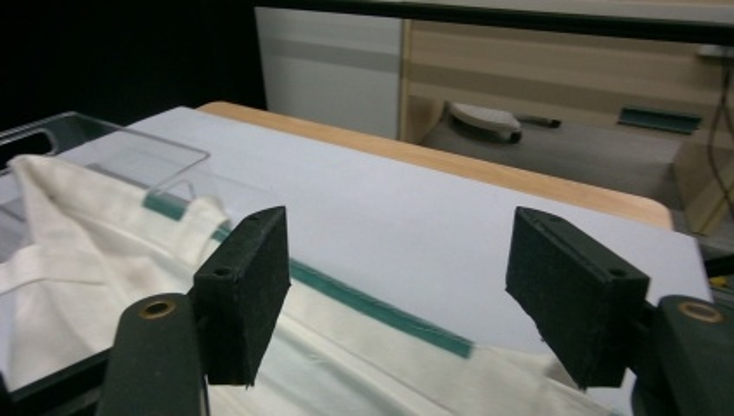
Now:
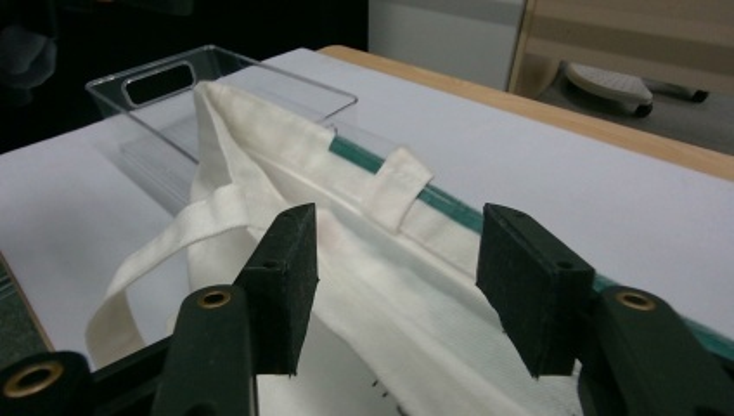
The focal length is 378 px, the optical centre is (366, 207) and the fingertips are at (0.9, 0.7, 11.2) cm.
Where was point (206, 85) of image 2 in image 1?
[26, 159]
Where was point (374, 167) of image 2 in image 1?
[178, 216]
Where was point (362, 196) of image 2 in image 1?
[171, 242]
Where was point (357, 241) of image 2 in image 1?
[174, 281]
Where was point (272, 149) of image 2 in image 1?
[95, 210]
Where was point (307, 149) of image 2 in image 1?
[125, 207]
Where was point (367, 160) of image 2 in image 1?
[173, 211]
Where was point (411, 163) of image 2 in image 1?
[208, 210]
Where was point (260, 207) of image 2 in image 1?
[63, 262]
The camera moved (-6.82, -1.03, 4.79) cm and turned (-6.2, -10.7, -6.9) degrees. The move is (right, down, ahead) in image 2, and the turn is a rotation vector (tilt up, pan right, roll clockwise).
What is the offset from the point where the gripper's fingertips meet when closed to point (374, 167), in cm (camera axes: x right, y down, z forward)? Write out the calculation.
In image 1: (178, 216)
Lens distortion: small
Corrected for the turn = (178, 216) rotated by (6.2, 10.7, 6.9) degrees = (261, 159)
Parallax in x = 261 - 374 = -113 px
Pixels from centre = 261 - 366 = -105 px
Depth = (focal length · move right - pixels from centre · move ahead) / parallax = (378 · (-6.82) - (-105) · 4.79) / (-113) = (-2577.96 - (-502.95)) / (-113) = -2075.01 / (-113) = 18.4 cm
Right of the camera = (x - centre x) · depth / focal length = (374 - 366) · 18.4 / 378 = 0.4 cm
Down from the camera = (y - centre y) · depth / focal length = (167 - 207) · 18.4 / 378 = -1.9 cm
From the fingertips = (right, down, depth) - fingertips = (0.4, -1.9, 18.4) - (0.9, 0.7, 11.2) = (-0.5, -2.6, 7.2) cm
Between the fingers? no
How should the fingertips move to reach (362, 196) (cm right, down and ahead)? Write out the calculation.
In image 1: (171, 242)
Lens distortion: small
Corrected for the turn = (171, 242) rotated by (6.2, 10.7, 6.9) degrees = (253, 182)
Parallax in x = 253 - 362 = -109 px
Pixels from centre = 253 - 366 = -113 px
Depth = (focal length · move right - pixels from centre · move ahead) / parallax = (378 · (-6.82) - (-113) · 4.79) / (-109) = (-2577.96 - (-541.27)) / (-109) = -2036.69 / (-109) = 18.7 cm
Right of the camera = (x - centre x) · depth / focal length = (362 - 366) · 18.7 / 378 = -0.2 cm
Down from the camera = (y - centre y) · depth / focal length = (196 - 207) · 18.7 / 378 = -0.5 cm
From the fingertips = (right, down, depth) - fingertips = (-0.2, -0.5, 18.7) - (0.9, 0.7, 11.2) = (-1.1, -1.2, 7.5) cm
Between the fingers? no
